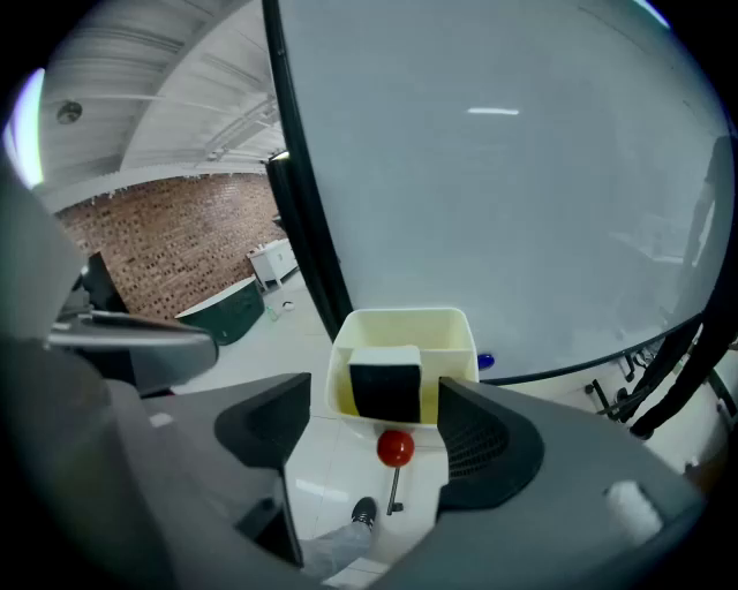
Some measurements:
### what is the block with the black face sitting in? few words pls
a cream-coloured bin

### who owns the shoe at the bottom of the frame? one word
Unknown

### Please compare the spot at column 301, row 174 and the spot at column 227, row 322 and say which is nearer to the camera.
the spot at column 301, row 174

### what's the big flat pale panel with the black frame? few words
looks like a whiteboard

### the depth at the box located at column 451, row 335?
160mm

